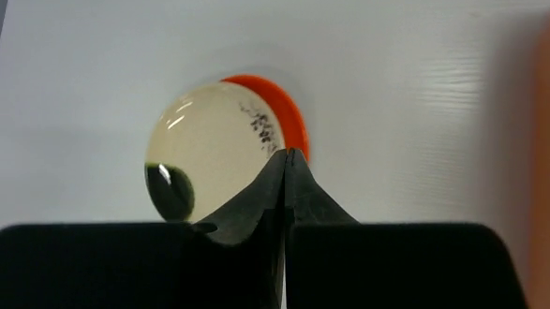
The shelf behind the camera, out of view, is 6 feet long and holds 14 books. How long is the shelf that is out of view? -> The shelf is 6 feet long.
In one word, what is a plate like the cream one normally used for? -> Eating
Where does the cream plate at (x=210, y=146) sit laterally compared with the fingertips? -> left: 88 millimeters
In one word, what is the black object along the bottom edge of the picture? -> Gripper
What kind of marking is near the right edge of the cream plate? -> It has a small, dark, speckled design near its right edge.
